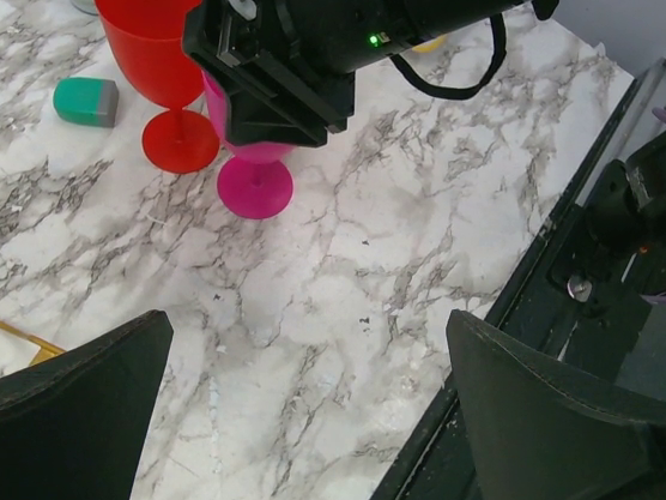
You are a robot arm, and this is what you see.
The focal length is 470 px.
Please report how much more distance separates the camera from the spot at (423, 114) than from the spot at (230, 295). A rough figure will do.

121 mm

Give the depth of the spot at (199, 287) relative to the camera. A rough figure will do.

422 mm

Which is the far one, the spot at (431, 399) or the spot at (277, 46)?

the spot at (431, 399)

how far past the spot at (78, 414) is the marble at pixel (308, 365), depth-wise
A rough figure will do.

322 mm

I'm wondering how far the teal eraser at pixel (86, 100) is from the spot at (277, 46). A rough figure will do.

318 mm

